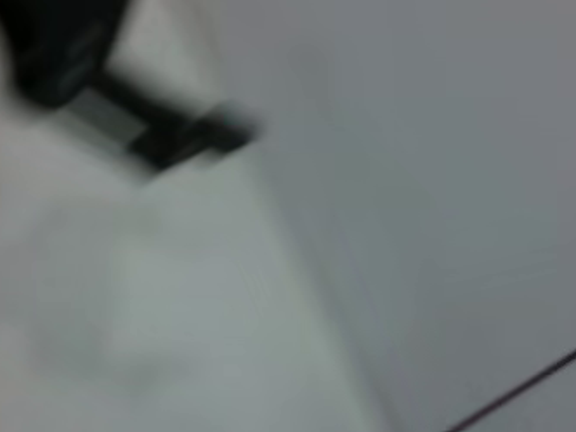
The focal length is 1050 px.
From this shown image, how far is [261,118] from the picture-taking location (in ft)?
2.045

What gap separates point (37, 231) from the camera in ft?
1.634

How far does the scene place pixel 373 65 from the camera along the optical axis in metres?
0.577

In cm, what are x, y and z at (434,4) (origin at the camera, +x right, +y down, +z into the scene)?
(7.4, -10.7, 53.8)

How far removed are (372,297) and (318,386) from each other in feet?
0.265

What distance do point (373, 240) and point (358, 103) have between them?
0.078 m

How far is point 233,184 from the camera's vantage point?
0.584 metres

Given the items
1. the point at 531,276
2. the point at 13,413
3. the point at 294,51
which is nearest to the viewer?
the point at 13,413

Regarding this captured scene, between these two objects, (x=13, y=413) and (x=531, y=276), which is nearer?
(x=13, y=413)

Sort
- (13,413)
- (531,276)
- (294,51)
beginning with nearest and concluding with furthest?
(13,413)
(531,276)
(294,51)

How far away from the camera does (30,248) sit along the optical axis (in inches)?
19.30

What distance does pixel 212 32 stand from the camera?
0.641 meters

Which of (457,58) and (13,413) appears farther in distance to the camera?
(457,58)

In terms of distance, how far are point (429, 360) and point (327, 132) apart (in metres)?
0.144

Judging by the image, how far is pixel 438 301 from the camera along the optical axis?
22.47 inches

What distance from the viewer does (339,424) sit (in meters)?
0.543

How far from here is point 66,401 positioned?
0.456m

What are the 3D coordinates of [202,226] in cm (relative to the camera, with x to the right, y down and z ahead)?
(-4.5, 0.6, 55.6)

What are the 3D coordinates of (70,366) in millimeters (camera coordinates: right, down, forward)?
(-96, 67, 467)

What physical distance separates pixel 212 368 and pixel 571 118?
0.683 ft

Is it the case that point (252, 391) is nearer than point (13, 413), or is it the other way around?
point (13, 413)

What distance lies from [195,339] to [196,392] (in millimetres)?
29

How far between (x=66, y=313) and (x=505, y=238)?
21.8 cm
